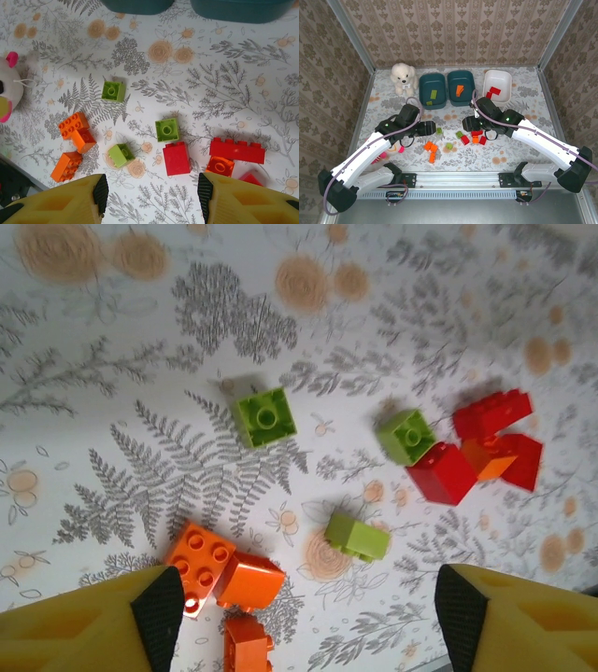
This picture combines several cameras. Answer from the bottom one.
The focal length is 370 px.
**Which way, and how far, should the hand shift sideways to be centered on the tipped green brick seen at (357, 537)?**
Close to 34 mm right.

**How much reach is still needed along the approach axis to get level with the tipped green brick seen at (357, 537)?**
121 mm ahead.

